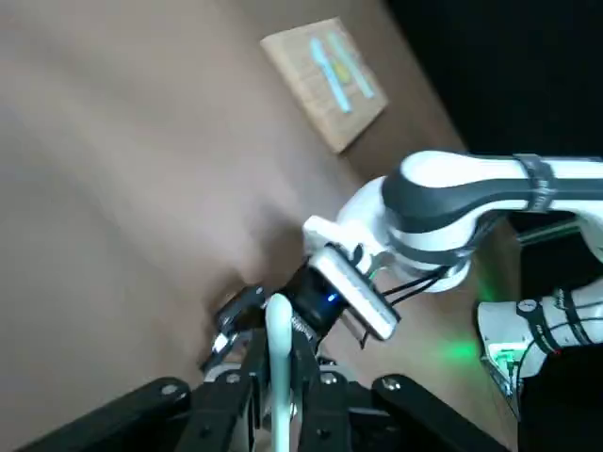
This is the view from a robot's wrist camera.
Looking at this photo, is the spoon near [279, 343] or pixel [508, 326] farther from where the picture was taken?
Pixel [508, 326].
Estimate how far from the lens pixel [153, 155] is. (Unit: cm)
41.9 centimeters.
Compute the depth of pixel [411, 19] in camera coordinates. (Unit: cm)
116.7 centimeters.
